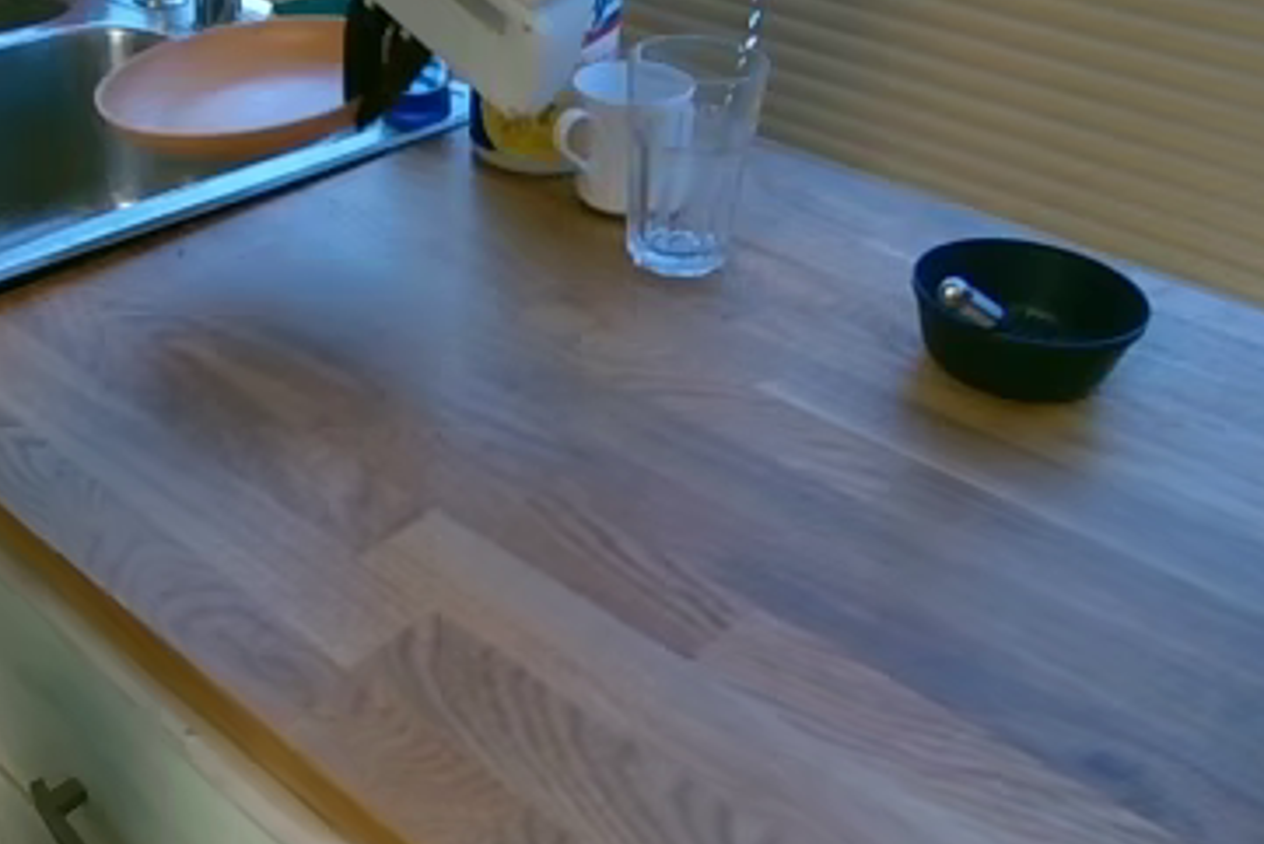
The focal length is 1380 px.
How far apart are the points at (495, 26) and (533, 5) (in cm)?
4.5
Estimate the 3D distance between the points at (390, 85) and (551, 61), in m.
0.126
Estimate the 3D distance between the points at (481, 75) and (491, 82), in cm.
0.7
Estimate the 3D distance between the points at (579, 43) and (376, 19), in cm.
12.1
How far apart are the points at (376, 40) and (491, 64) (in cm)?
8.9
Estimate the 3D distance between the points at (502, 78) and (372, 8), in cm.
9.5
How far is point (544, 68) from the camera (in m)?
0.679
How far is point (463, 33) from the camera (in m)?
0.700
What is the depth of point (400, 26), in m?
0.738
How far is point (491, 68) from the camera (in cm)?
70.0
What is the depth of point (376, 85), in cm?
77.6
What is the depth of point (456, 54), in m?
0.711
